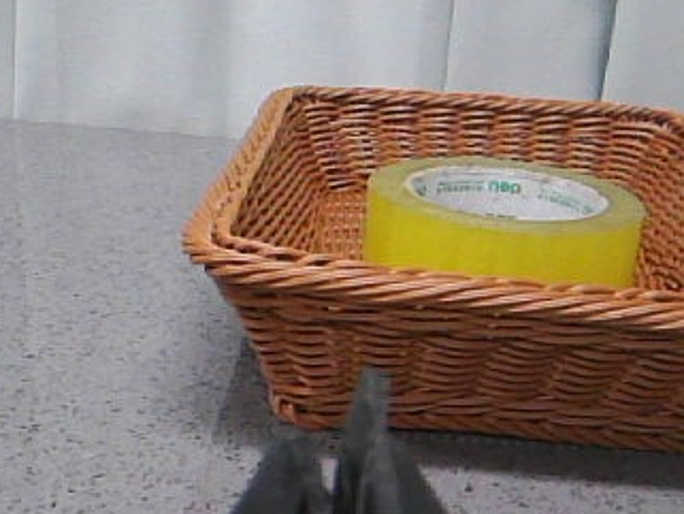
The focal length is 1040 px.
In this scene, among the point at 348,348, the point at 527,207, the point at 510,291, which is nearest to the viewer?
the point at 510,291

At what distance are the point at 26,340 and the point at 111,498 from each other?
125 millimetres

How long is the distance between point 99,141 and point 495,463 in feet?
1.58

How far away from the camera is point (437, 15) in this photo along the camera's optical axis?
0.76m

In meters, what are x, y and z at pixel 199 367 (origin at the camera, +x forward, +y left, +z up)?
(0.397, 0.054, -0.042)

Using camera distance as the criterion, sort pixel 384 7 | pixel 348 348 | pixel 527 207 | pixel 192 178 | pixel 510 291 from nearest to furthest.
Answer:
pixel 510 291, pixel 348 348, pixel 527 207, pixel 192 178, pixel 384 7

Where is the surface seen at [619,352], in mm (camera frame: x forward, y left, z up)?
(320, -85, -29)

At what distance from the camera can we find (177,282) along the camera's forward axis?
19.06 inches

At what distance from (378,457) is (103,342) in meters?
0.33

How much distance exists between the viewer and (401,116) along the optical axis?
615 mm

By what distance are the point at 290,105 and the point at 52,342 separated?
0.23 meters

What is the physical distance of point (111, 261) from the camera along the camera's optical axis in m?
0.51

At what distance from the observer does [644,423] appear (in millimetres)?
346

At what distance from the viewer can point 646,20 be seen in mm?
749

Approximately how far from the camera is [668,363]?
12.67 inches

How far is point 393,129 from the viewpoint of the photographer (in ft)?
2.02

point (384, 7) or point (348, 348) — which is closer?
point (348, 348)

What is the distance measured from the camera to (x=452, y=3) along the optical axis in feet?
2.46

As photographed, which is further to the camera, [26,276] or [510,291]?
[26,276]

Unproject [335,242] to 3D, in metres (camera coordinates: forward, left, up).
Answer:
(0.526, 0.003, 0.008)

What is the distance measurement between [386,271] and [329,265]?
0.02m

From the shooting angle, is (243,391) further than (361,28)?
No

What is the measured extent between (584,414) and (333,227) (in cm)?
23.3
